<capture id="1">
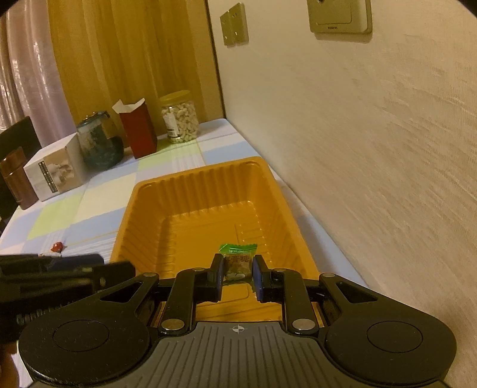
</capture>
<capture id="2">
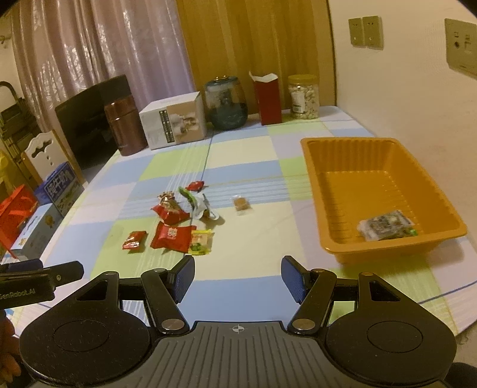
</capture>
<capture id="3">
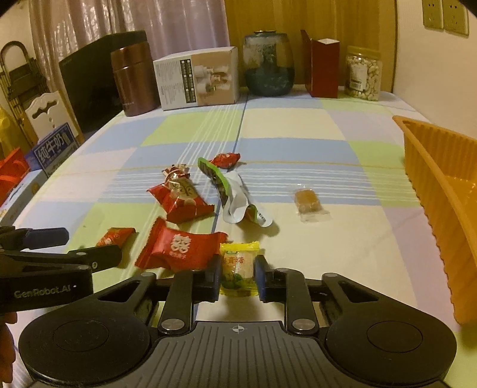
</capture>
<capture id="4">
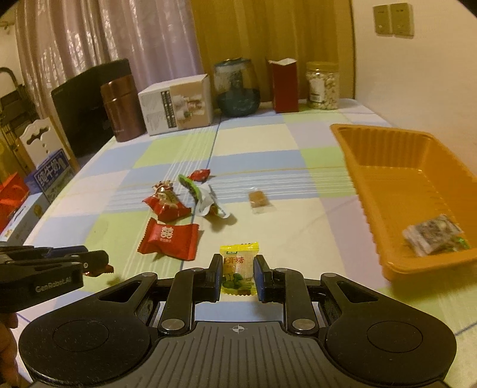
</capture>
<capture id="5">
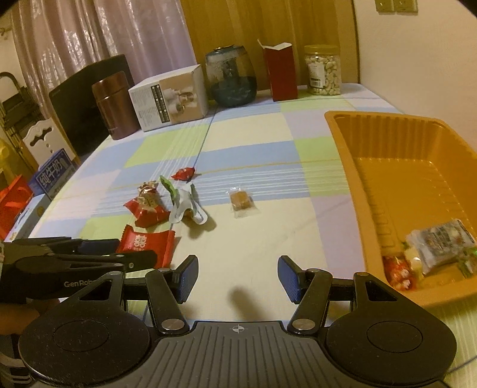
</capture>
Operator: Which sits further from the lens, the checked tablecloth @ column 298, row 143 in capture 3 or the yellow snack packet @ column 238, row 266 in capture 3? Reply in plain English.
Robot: The checked tablecloth is more distant.
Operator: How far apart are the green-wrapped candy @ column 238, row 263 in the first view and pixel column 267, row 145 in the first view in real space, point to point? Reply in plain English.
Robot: I'd say 343 millimeters.
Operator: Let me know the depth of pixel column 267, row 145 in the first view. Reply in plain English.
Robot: The camera is 433 millimeters from pixel column 267, row 145 in the first view.
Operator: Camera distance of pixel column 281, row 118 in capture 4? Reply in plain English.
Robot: The camera is 534 millimeters from pixel column 281, row 118 in capture 4.
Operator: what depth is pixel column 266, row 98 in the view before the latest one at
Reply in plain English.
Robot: About 651 millimeters.
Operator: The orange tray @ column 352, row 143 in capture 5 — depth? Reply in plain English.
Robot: It's roughly 277 millimeters from the lens.
